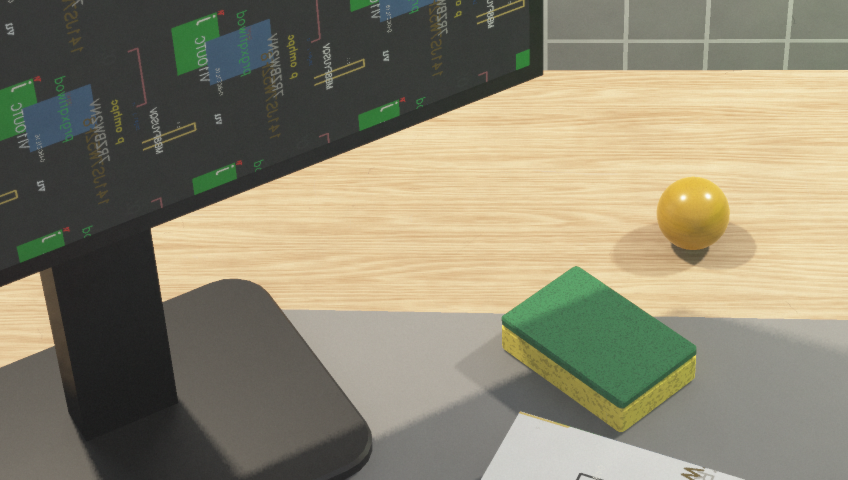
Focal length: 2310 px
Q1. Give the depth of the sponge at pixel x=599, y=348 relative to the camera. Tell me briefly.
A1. Estimated at 1.27 m.

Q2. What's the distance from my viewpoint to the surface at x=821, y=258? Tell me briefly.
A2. Maybe 1.35 m.

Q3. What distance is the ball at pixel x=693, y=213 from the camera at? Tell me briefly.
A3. Roughly 1.33 m.

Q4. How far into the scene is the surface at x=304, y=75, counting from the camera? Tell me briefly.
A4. 1.16 m.

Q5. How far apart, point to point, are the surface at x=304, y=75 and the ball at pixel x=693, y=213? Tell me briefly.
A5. Roughly 0.28 m.

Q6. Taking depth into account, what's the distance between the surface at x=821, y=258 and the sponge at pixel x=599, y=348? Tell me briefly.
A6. About 0.17 m, straight-line.

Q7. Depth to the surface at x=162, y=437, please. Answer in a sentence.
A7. The camera is 1.25 m from the surface at x=162, y=437.

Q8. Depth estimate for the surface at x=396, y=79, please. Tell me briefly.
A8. 1.20 m.

